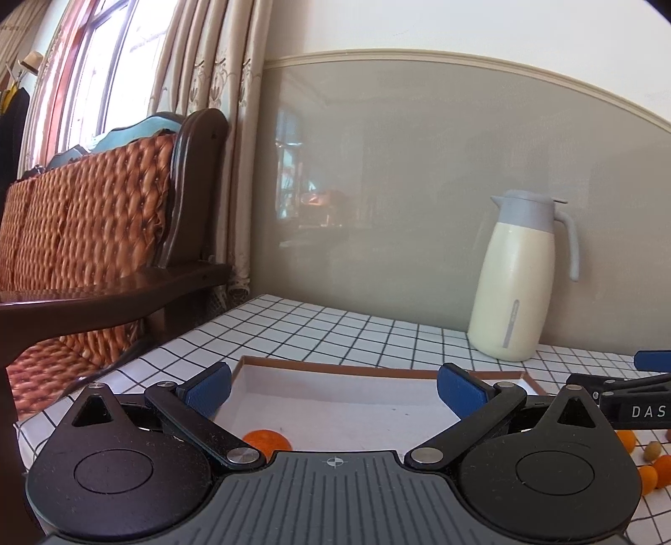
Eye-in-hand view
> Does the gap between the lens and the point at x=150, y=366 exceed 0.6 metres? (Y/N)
N
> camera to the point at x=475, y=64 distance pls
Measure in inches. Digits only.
18.7
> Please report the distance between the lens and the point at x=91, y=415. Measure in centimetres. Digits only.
6.7
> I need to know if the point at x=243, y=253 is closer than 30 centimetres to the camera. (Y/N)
N
